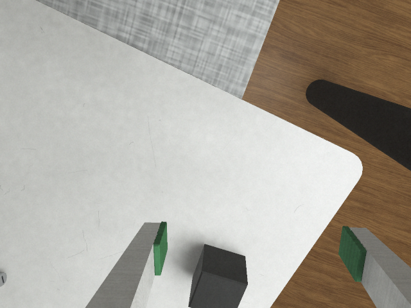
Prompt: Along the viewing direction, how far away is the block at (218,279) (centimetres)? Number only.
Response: 22.4

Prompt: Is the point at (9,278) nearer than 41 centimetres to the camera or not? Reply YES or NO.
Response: YES

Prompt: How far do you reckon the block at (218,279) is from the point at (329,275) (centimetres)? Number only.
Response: 124.9

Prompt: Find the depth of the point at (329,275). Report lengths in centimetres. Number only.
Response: 129.4

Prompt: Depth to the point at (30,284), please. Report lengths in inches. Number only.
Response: 11.0

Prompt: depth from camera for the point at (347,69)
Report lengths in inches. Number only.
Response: 40.8

